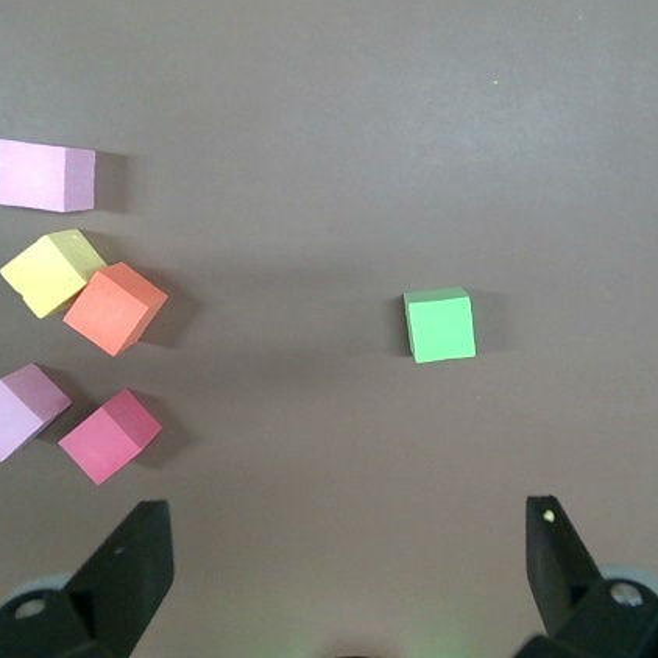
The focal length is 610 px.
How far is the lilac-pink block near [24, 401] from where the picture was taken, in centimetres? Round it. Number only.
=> 59
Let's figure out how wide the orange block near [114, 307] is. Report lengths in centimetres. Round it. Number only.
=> 7
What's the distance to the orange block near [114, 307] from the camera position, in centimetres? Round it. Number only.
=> 57
